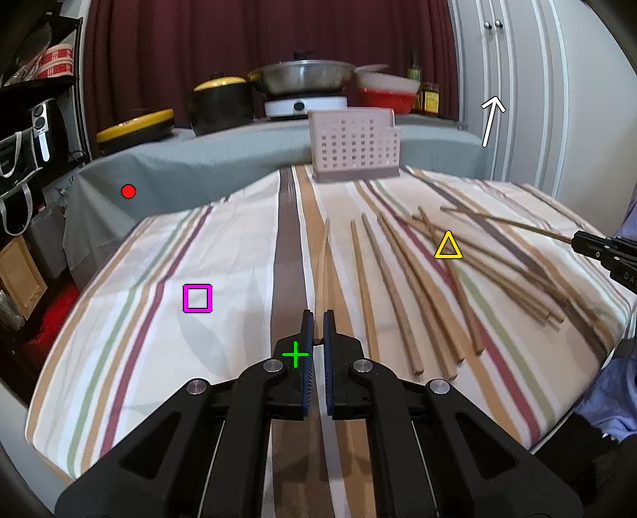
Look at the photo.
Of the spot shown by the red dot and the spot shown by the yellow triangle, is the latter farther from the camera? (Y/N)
N.
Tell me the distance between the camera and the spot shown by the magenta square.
9 inches.
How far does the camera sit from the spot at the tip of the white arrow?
Around 26 inches.
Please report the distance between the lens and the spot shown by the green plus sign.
About 3 inches from the camera.
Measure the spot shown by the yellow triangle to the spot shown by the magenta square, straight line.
It comes to 11 inches.
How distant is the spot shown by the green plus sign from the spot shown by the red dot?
It comes to 29 inches.
